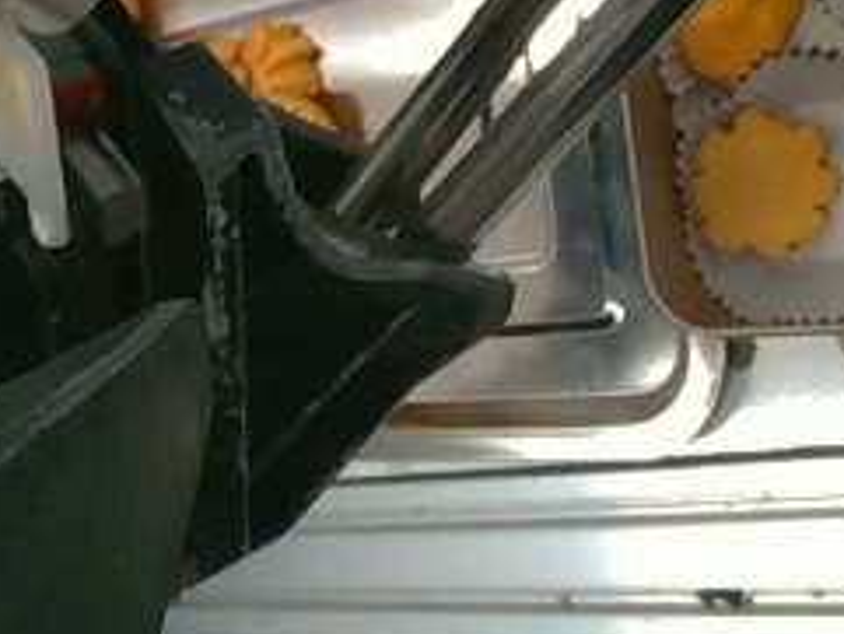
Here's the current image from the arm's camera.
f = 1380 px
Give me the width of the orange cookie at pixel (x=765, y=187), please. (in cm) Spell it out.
four centimetres
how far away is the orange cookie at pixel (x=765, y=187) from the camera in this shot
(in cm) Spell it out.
forty centimetres
